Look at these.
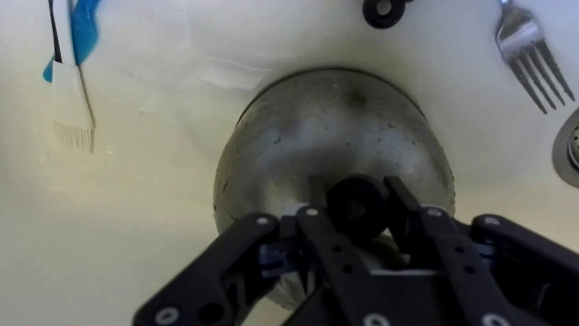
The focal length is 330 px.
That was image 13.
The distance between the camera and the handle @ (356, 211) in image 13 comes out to 16.3 cm.
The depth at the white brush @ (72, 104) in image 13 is 30.5 cm.
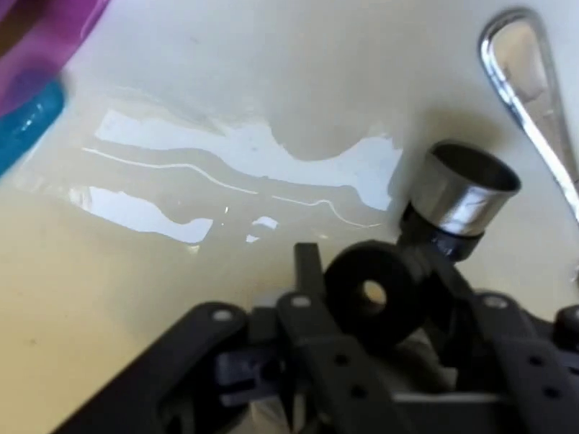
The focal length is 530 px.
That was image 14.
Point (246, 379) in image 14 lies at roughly 11.7 cm from the camera.
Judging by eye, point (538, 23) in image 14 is 21.5 cm from the camera.
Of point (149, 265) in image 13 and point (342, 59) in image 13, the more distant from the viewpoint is point (149, 265) in image 13.
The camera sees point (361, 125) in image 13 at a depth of 19.7 cm.
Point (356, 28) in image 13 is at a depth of 25.6 cm.
